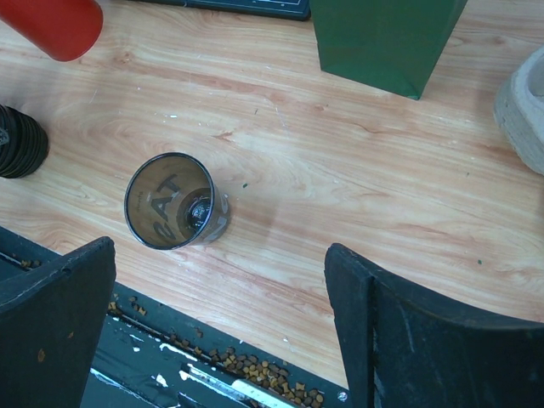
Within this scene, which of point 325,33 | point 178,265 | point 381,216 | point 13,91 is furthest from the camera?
point 13,91

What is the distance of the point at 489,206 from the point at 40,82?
587mm

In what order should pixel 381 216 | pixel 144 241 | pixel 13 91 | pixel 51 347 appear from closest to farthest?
pixel 51 347
pixel 144 241
pixel 381 216
pixel 13 91

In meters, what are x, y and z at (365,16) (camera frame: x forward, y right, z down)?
(0.299, 0.074, -0.150)

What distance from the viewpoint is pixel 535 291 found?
335mm

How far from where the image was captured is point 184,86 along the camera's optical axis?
1.466 ft

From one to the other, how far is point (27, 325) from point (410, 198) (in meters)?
0.348

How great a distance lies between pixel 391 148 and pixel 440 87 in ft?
0.259

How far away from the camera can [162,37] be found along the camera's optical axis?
18.45 inches

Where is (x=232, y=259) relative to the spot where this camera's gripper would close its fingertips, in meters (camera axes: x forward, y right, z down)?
(0.243, -0.022, 0.043)

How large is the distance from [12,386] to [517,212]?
0.390 meters

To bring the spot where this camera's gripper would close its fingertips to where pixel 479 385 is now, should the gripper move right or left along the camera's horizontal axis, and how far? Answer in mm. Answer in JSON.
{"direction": "right", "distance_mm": 54}

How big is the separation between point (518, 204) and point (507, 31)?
174 millimetres

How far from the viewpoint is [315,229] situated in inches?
14.99

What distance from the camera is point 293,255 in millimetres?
380

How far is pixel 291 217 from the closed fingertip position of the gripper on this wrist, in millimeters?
244

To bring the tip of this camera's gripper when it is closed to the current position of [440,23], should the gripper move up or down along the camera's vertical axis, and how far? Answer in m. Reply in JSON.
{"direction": "up", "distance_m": 0.146}

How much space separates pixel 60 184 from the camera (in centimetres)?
45.7

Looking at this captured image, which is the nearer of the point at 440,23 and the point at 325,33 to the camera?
the point at 440,23

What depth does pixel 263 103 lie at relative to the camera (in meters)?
0.420

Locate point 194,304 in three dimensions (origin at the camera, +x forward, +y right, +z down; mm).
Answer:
(390, -85, 110)

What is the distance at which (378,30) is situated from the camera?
0.309 m

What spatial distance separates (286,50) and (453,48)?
173mm

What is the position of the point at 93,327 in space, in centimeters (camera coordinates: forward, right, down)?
(12.0, -6.2, 4.3)

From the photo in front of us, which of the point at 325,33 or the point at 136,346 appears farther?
the point at 136,346

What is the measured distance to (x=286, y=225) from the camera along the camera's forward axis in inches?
15.25

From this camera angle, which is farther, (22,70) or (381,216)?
(22,70)
